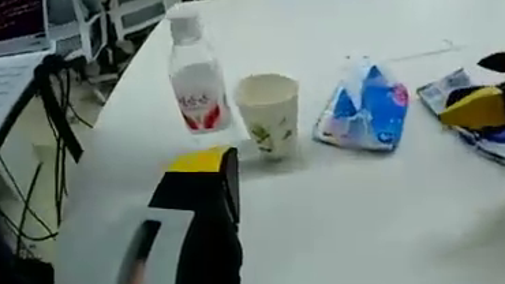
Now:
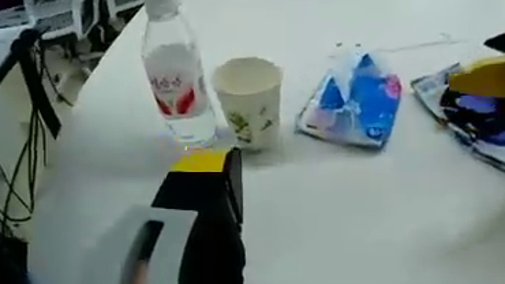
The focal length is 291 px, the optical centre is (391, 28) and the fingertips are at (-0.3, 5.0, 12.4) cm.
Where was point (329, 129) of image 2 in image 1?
[344, 136]
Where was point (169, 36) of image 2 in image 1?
[194, 56]
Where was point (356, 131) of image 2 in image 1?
[369, 136]
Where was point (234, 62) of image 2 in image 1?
[253, 77]
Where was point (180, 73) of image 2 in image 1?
[206, 90]
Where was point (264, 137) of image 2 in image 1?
[284, 146]
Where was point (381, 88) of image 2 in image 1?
[389, 96]
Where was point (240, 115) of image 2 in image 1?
[262, 127]
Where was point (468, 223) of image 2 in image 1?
[472, 222]
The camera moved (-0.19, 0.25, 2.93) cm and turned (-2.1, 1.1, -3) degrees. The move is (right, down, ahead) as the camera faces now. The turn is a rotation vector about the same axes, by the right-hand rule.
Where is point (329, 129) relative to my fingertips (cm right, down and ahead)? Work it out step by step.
Match in image 1: (344, 136)
Lens distortion: small
Without the rotation = (344, 136) rotated by (2.1, -1.1, 3) degrees = (334, 122)
Disparity in y = 122 - 129 = -7 px, too small to triangulate
Depth: about 28.5 cm
Right of the camera: about -6.4 cm
Down from the camera: about 10.6 cm
From the fingertips = (right, down, depth) - fingertips = (-6.4, 10.6, 28.5) - (-0.3, 5.0, 12.4) = (-6.1, 5.6, 16.1) cm
Would the fingertips close on that exact spot? no
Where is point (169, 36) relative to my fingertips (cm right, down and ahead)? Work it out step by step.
Match in image 1: (194, 56)
Lens distortion: too large to triangulate
Depth: about 18.6 cm
Right of the camera: about -18.1 cm
Down from the camera: about 0.6 cm
From the fingertips = (right, down, depth) - fingertips = (-18.1, 0.6, 18.6) - (-0.3, 5.0, 12.4) = (-17.8, -4.4, 6.2) cm
Would the fingertips close on that exact spot? no
